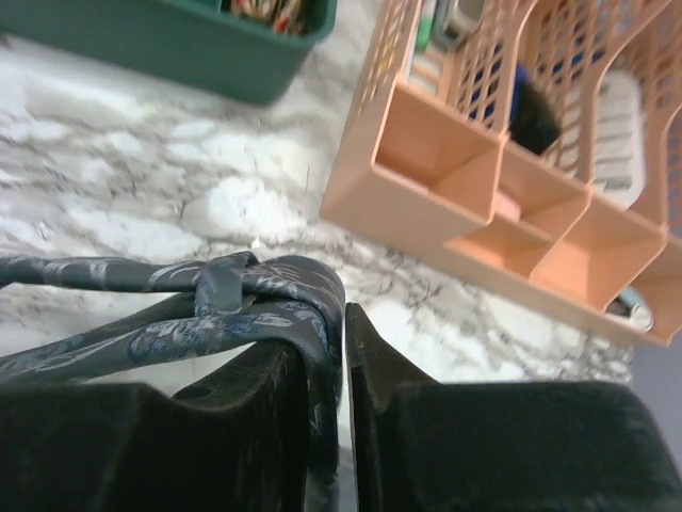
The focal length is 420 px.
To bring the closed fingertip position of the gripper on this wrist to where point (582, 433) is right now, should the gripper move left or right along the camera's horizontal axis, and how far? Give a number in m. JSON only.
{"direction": "right", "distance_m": 0.023}

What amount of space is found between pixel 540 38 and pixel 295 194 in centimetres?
32.2

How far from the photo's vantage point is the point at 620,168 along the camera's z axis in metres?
0.360

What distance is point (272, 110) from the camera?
1.022ft

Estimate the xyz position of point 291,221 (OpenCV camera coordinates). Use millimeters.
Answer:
(-38, -27, 298)

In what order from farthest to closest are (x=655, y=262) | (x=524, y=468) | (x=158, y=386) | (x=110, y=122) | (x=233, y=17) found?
(x=655, y=262) → (x=110, y=122) → (x=158, y=386) → (x=233, y=17) → (x=524, y=468)

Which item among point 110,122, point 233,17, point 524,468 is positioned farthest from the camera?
point 110,122

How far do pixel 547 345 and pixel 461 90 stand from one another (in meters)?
0.233

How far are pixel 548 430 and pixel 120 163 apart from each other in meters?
0.289

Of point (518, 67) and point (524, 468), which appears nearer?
point (524, 468)

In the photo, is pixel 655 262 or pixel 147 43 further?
pixel 655 262

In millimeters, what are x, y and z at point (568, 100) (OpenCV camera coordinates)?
(190, -134, 351)

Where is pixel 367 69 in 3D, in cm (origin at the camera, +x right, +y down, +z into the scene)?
(1.8, -15.1, 33.3)

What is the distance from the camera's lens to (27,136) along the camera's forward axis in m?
0.245

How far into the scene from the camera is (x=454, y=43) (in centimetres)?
38.0

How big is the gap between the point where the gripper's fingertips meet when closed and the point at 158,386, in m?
0.149

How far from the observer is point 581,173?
30.4 cm

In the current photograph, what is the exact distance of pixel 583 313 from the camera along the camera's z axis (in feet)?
1.137

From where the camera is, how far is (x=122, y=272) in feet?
0.434

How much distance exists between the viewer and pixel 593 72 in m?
0.334

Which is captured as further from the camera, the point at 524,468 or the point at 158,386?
the point at 158,386

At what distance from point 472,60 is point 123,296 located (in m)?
0.326

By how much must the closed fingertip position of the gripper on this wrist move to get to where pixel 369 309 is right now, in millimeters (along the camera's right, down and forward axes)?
(24, 18, 157)

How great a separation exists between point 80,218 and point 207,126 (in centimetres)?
10.1

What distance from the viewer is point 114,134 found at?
0.265m

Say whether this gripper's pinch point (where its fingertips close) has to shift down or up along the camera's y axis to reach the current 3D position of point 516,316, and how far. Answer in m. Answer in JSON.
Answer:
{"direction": "down", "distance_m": 0.030}

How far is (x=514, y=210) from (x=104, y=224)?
0.935ft
